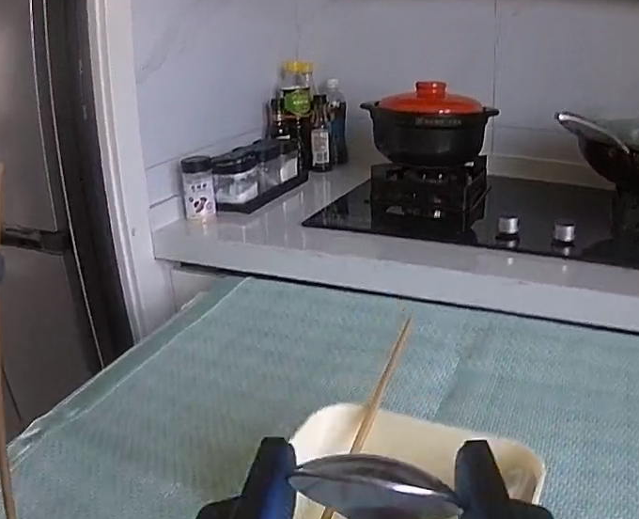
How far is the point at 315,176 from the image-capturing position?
129.0 cm

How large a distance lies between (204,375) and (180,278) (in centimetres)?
38.2

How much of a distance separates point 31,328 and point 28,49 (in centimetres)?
62.2

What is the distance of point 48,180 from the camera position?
99.8 centimetres

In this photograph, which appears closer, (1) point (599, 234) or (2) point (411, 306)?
(2) point (411, 306)

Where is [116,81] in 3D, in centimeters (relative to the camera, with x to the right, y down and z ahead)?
(-33.0, -28.9, 86.5)

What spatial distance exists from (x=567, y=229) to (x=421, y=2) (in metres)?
0.682

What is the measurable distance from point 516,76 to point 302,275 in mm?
696

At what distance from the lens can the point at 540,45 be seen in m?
1.134

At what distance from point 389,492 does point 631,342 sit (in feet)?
2.224

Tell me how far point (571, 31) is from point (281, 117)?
26.38 inches

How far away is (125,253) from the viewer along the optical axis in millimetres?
959

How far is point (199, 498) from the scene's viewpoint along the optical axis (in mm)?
486

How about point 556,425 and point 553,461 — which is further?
point 556,425

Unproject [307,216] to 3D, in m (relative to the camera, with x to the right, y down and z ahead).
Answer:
(-0.021, -0.076, 1.026)

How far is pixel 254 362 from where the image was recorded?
0.702m

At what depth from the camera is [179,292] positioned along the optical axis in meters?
1.043

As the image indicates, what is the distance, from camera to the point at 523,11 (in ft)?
3.684

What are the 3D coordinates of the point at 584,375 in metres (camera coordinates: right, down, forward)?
(0.311, 0.134, 0.619)

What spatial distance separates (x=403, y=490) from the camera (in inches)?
4.36

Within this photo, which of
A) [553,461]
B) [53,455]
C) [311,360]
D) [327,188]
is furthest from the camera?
[327,188]

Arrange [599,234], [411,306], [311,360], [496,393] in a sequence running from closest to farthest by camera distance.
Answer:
[496,393]
[311,360]
[411,306]
[599,234]

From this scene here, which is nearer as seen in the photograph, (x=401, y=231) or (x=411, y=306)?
(x=411, y=306)
